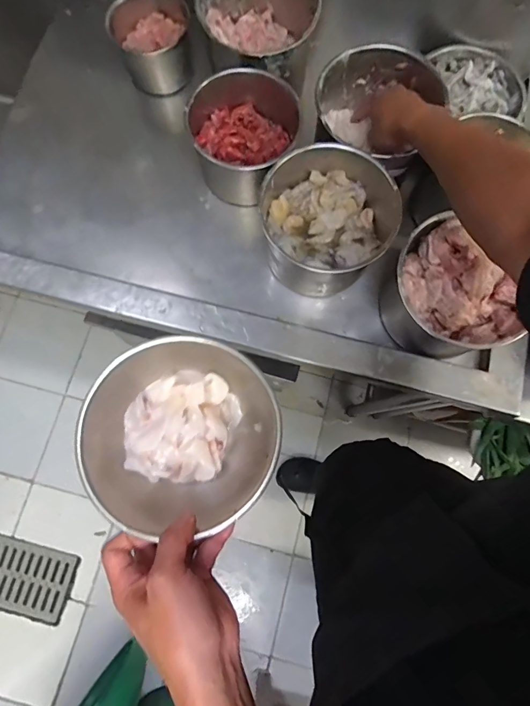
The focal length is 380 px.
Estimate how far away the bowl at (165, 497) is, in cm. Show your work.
Edge pixels: (74, 439), (281, 439)
True span ≈ 19.7 cm
Span in pixels = 281 - 74 = 207 px
Depth = focal length * true span / span in pixels = 380 * 19.7 / 207 = 36.2 cm
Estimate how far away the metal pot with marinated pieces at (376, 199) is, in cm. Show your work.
Edge pixels: (328, 143), (328, 297)
True span ≈ 21.6 cm
Span in pixels = 297 - 143 = 154 px
Depth = focal length * true span / span in pixels = 380 * 21.6 / 154 = 53.3 cm
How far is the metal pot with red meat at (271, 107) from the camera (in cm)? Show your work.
Edge pixels: (242, 67), (242, 207)
True span ≈ 20.5 cm
Span in pixels = 207 - 67 = 140 px
Depth = focal length * true span / span in pixels = 380 * 20.5 / 140 = 55.6 cm
